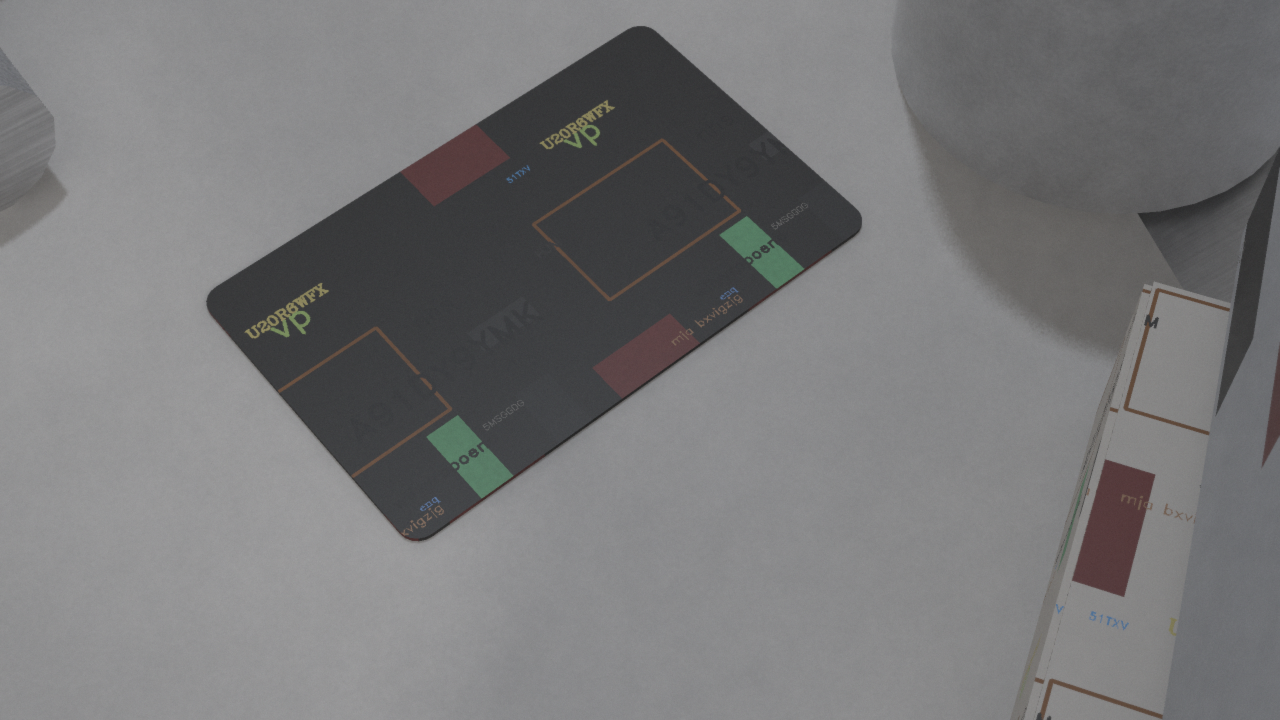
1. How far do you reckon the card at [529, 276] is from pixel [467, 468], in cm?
3.4 centimetres
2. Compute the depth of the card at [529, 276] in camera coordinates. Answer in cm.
28.3 centimetres
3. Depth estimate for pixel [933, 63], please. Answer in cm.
28.7 centimetres
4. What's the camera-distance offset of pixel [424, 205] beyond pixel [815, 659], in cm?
4.0 centimetres
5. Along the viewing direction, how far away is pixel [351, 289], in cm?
28.2 centimetres
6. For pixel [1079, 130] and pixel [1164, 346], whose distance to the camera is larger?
pixel [1079, 130]
